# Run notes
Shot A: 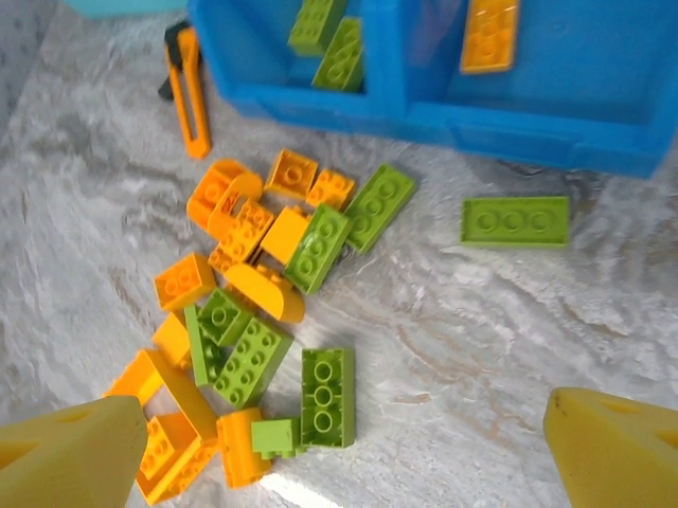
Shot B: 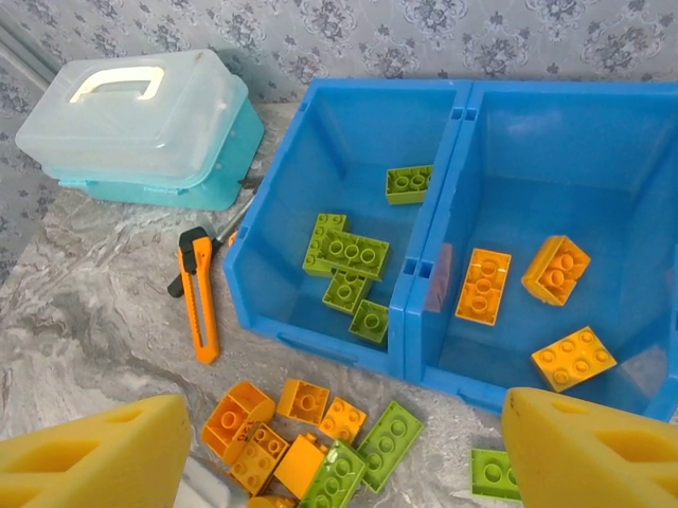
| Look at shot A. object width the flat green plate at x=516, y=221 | 3.2 cm. |
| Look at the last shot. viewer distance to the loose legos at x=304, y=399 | 36.3 cm. |
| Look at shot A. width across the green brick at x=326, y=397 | 3.6 cm. |
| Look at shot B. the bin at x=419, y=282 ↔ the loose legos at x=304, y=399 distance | 16.4 cm. |
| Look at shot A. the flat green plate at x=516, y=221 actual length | 6.5 cm. |
